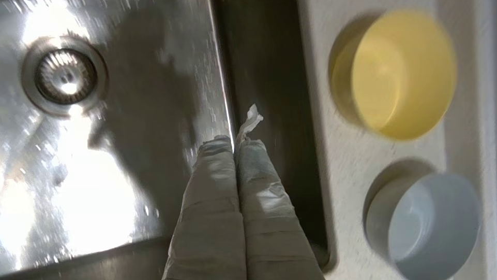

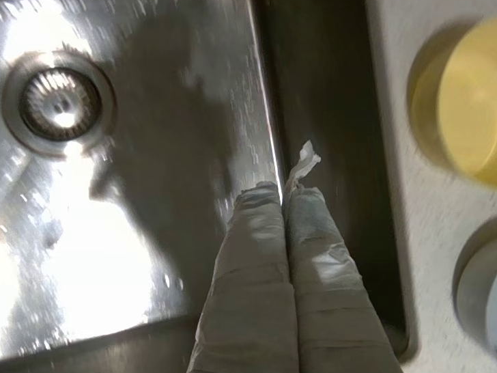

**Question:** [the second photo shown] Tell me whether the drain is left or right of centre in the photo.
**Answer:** left

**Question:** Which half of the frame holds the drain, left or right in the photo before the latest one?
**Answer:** left

